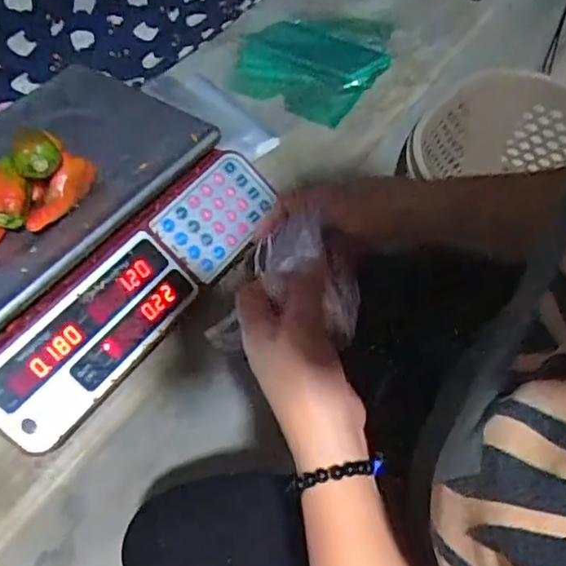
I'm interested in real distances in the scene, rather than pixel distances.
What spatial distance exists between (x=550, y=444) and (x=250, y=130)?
60.7 cm

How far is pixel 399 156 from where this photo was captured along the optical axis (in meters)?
0.766

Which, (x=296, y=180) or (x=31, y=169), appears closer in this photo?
(x=31, y=169)

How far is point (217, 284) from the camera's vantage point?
0.616 m

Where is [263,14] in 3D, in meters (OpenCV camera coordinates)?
(-0.030, -0.415, 0.899)

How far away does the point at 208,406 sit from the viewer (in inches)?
26.81

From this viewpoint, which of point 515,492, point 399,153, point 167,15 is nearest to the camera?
point 515,492

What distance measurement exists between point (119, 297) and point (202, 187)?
0.449ft

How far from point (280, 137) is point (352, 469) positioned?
0.505m

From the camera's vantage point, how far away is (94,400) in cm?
52.3

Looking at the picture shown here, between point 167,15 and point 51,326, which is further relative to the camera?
point 167,15

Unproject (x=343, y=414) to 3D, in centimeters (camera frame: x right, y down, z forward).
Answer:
(3.5, 7.5, 33.9)

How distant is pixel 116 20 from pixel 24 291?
20.64 inches

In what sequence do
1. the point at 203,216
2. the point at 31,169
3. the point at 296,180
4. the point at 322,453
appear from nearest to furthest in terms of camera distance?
the point at 322,453 < the point at 31,169 < the point at 203,216 < the point at 296,180

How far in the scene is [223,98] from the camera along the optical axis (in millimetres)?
803

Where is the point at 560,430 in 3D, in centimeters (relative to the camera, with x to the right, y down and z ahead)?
(9.4, 5.0, 19.9)

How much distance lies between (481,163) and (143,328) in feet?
2.060

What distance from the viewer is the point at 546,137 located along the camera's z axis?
885 millimetres

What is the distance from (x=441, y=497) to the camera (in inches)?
9.11

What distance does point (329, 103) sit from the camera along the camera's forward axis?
2.533 ft

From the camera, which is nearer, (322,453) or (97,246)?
(322,453)

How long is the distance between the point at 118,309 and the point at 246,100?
0.391 meters

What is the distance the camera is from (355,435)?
1.105ft
